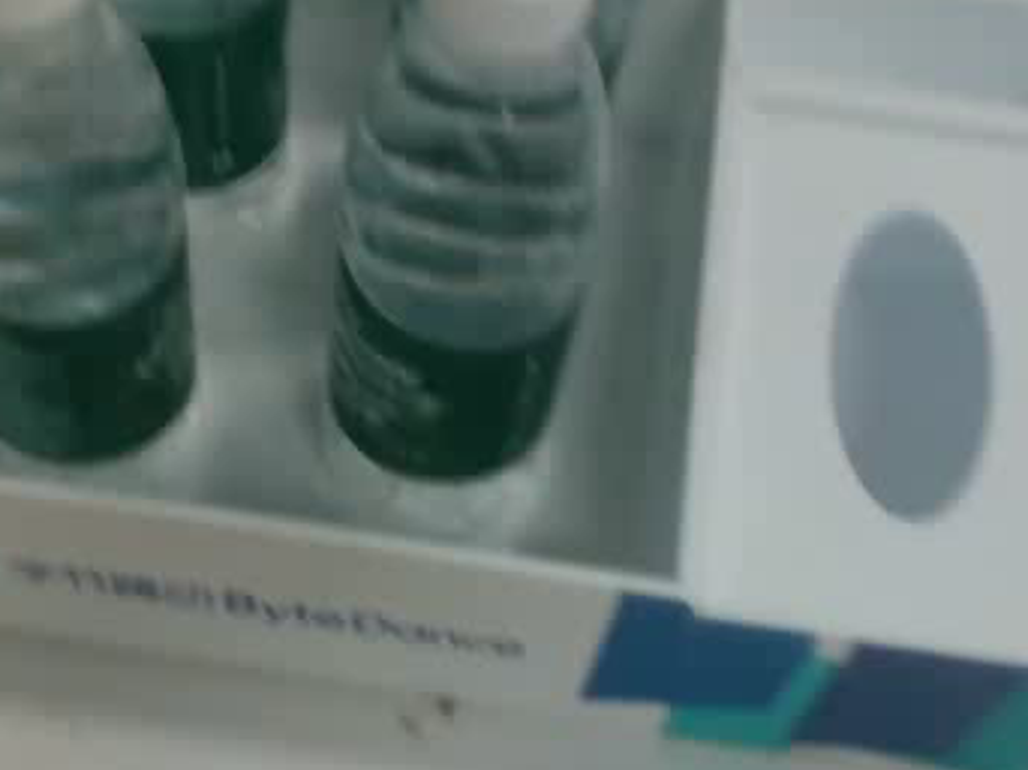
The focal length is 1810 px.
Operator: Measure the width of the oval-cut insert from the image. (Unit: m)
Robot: about 0.038 meters
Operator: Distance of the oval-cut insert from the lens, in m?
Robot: about 0.440 meters
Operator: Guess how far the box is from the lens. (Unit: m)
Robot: about 0.445 meters
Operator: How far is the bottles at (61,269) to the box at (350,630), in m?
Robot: about 0.114 meters
